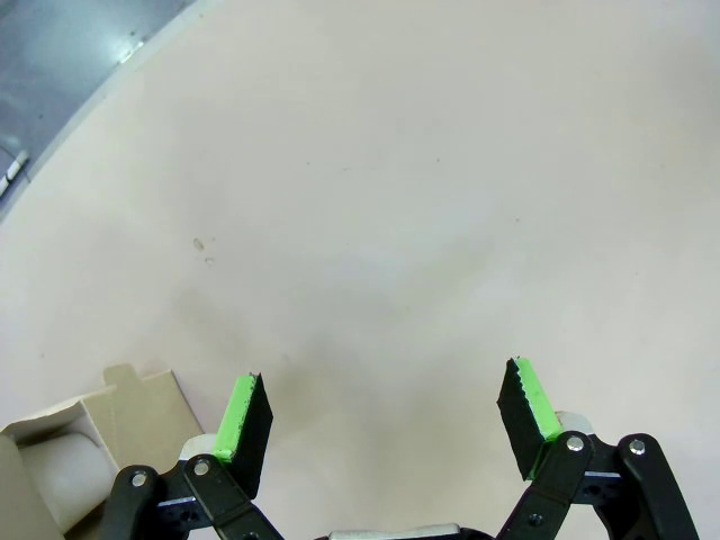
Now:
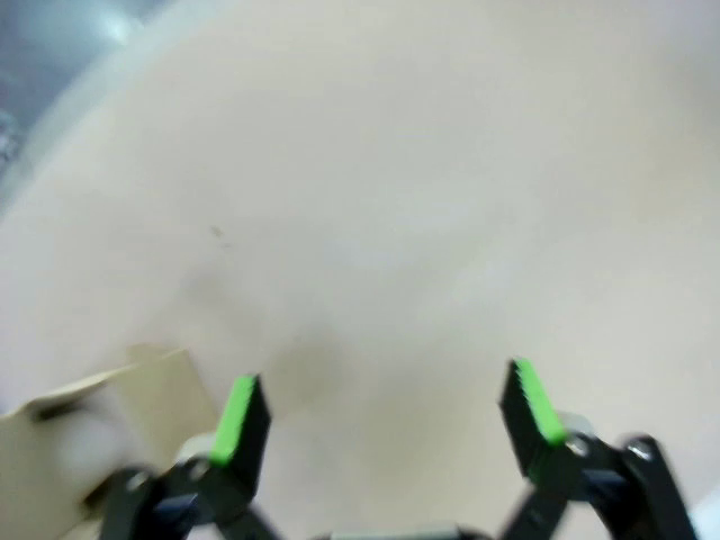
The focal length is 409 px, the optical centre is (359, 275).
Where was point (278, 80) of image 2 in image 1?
[260, 79]
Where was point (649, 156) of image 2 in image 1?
[666, 140]
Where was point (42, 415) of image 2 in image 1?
[25, 441]
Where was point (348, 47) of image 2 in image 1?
[332, 40]
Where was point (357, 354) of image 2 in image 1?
[352, 372]
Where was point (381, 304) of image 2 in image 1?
[377, 315]
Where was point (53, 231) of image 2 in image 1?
[40, 248]
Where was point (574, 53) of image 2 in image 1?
[576, 33]
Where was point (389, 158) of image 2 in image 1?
[380, 153]
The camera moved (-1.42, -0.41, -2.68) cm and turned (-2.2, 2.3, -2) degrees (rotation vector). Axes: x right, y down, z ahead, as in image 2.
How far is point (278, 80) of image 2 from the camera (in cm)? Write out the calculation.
Match in image 1: (260, 79)
Lens distortion: too large to triangulate
Depth by eye: about 27.6 cm
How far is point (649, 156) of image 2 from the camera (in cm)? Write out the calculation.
Match in image 1: (666, 140)
Lens distortion: too large to triangulate
Depth by eye: about 24.6 cm
